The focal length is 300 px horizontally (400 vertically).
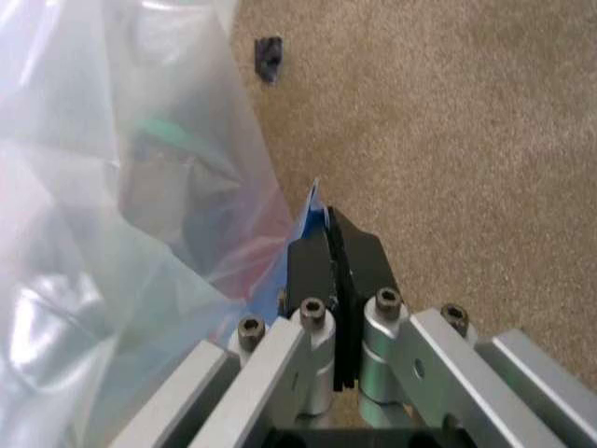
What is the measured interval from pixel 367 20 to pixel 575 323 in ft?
1.12

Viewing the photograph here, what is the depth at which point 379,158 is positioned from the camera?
360 millimetres

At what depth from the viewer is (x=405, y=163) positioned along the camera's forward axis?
348 mm

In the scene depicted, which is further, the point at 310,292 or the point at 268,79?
the point at 268,79

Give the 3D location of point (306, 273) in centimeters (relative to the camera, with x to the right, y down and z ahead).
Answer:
(0.3, 1.2, 10.1)

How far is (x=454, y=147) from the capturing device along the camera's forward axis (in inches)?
13.12

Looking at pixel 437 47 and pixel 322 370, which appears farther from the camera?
pixel 437 47

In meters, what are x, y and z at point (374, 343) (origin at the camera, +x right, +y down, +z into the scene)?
(0.022, 0.025, 0.087)

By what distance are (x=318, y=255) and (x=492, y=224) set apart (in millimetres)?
273

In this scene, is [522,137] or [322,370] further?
[522,137]

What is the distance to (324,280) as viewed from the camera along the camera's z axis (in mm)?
98

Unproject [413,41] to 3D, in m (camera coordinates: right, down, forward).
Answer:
(0.148, -0.174, 0.378)

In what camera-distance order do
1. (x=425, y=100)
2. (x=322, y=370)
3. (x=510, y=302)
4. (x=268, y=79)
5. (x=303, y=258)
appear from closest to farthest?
(x=322, y=370), (x=303, y=258), (x=510, y=302), (x=425, y=100), (x=268, y=79)

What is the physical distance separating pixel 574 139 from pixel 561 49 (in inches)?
3.13

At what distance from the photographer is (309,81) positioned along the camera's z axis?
1.373 feet

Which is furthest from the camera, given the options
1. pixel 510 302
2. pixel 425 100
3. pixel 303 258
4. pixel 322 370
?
pixel 425 100

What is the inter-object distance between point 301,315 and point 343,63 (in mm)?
375

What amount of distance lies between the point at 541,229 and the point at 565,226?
0.02 meters

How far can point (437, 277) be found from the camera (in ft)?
1.01

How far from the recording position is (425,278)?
1.026ft

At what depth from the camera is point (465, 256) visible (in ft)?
1.00

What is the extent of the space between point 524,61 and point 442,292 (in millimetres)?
214

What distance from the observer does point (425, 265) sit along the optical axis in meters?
0.32
